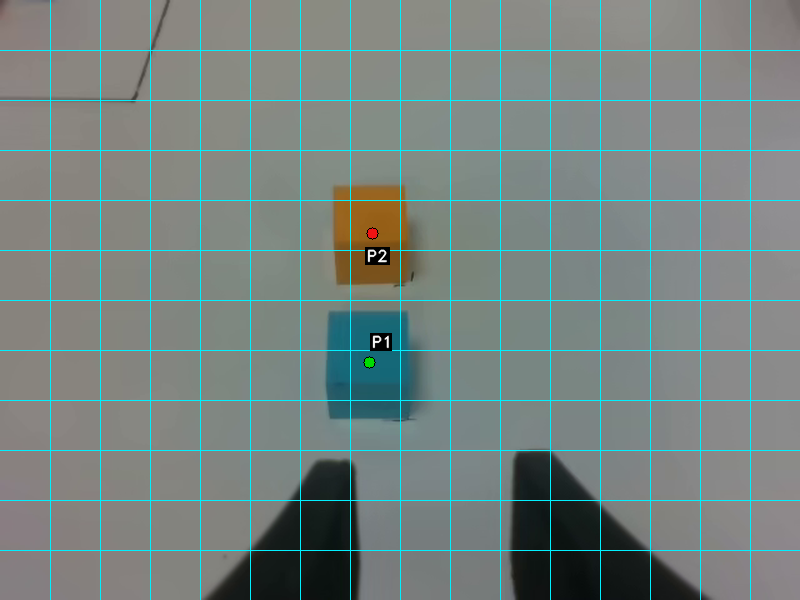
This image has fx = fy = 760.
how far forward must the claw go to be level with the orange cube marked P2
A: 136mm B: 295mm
B: 295mm
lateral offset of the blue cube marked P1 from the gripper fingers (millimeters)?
12mm to the left
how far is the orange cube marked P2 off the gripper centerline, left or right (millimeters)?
10mm to the left
